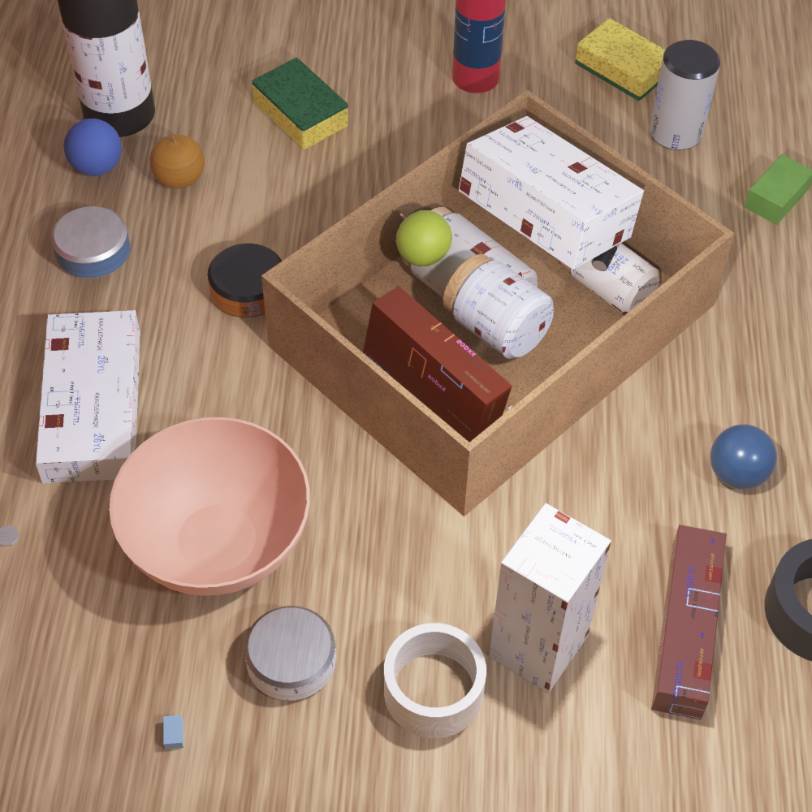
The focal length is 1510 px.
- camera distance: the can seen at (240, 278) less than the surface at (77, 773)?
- no
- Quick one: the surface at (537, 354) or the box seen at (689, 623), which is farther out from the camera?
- My answer is the surface at (537, 354).
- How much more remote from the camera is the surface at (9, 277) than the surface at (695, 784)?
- Around 0.33 meters deeper.
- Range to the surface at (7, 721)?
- Maybe 1.40 meters.
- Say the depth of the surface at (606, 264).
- Somewhere near 1.63 meters.
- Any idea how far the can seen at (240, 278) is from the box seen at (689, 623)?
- About 0.61 meters, straight-line.
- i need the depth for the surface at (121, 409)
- 1.55 meters.
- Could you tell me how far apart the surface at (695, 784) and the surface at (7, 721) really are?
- They're about 0.63 meters apart.
